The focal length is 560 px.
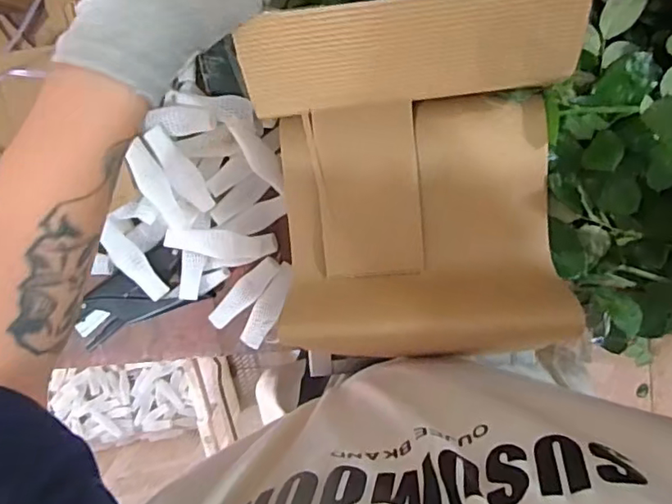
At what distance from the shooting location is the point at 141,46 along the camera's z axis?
28.0 centimetres

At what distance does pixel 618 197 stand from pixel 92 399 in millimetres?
1490

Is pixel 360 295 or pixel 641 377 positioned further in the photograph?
pixel 641 377

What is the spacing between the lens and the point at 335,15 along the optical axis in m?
0.331

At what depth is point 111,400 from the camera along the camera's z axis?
1.548 m

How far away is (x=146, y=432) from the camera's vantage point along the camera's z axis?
152.7cm

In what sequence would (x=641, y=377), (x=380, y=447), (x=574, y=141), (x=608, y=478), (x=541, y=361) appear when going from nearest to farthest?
(x=608, y=478) < (x=380, y=447) < (x=574, y=141) < (x=541, y=361) < (x=641, y=377)

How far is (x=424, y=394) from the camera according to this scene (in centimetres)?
39.2

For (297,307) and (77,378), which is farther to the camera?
(77,378)

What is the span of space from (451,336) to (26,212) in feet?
1.006

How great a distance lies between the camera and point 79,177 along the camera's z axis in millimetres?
291

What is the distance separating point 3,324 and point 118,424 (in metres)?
1.404

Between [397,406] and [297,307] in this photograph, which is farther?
[297,307]

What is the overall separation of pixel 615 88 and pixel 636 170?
0.067 m

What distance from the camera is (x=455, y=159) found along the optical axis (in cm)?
45.0

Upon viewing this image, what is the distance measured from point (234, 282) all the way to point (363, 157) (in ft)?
0.701

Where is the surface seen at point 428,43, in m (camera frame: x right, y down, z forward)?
(0.057, -0.128, 0.344)

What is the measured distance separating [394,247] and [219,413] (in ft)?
2.832

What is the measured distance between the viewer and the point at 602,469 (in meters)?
0.265

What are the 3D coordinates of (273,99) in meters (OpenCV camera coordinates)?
(-0.042, -0.103, 0.376)

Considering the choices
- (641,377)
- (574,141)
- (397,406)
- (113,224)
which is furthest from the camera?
(641,377)

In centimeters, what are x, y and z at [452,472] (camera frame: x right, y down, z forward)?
(5.9, 11.1, 28.6)

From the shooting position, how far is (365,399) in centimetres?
40.8
